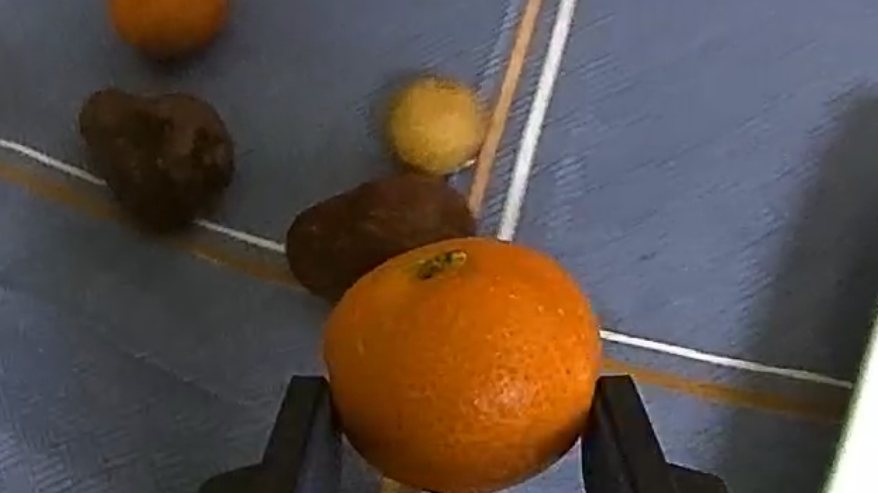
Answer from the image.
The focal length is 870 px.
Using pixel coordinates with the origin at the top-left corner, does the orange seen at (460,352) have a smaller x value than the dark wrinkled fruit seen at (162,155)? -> no
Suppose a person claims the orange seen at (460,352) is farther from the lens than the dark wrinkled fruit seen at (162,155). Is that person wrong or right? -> wrong
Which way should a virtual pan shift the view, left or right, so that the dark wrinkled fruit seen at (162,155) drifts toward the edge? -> right
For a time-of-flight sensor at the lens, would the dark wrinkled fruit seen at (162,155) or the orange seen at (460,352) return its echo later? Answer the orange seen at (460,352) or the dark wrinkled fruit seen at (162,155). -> the dark wrinkled fruit
